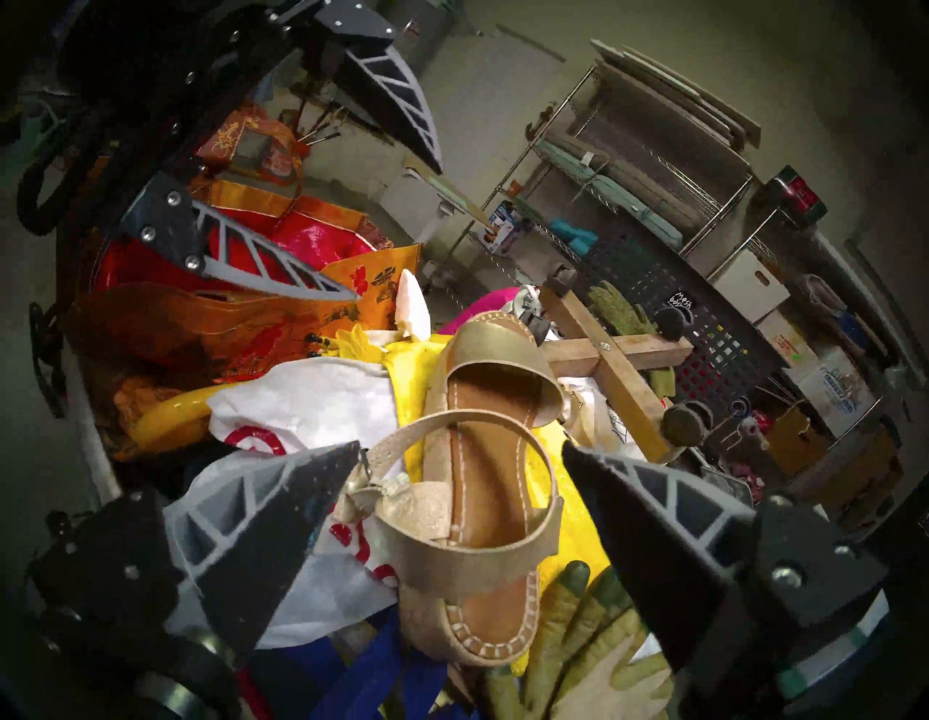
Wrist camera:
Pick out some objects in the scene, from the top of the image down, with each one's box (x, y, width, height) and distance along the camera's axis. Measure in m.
1. black plastic crate: [572, 233, 214, 191]; 0.669 m
2. white cardboard box: [713, 250, 77, 73]; 1.649 m
3. green work glove: [588, 281, 68, 54]; 0.579 m
4. wooden cross stand: [540, 286, 153, 177]; 0.462 m
5. white cardboard box: [757, 310, 63, 67]; 1.587 m
6. yellow cloth: [381, 335, 228, 340]; 0.295 m
7. white plastic bag: [192, 358, 206, 291]; 0.204 m
8. green work glove: [485, 561, 188, 159]; 0.209 m
9. blue fabric: [309, 607, 138, 113]; 0.139 m
10. blue fabric: [280, 637, 66, 52]; 0.162 m

